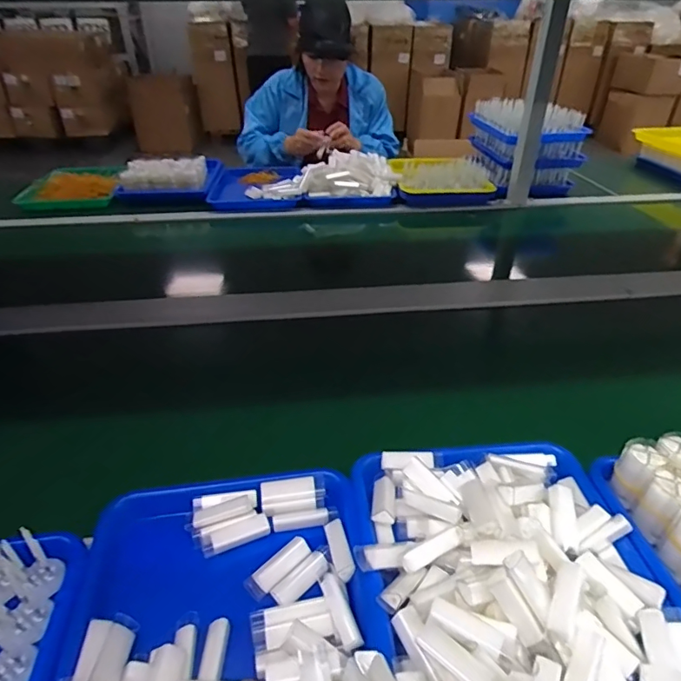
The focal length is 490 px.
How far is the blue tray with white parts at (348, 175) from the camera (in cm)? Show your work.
Endpoints: (300, 182), (396, 182)
Real size ≈ 26.0 cm
Apparent size = 396 − 300 = 96 px
Depth = focal length × real size / apparent size = 490 × 26.0 / 96 = 132.7 cm
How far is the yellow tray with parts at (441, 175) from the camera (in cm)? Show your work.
Endpoints: (394, 173), (486, 173)
Real size ≈ 24.5 cm
Apparent size = 486 − 394 = 92 px
Depth = focal length × real size / apparent size = 490 × 24.5 / 92 = 130.5 cm
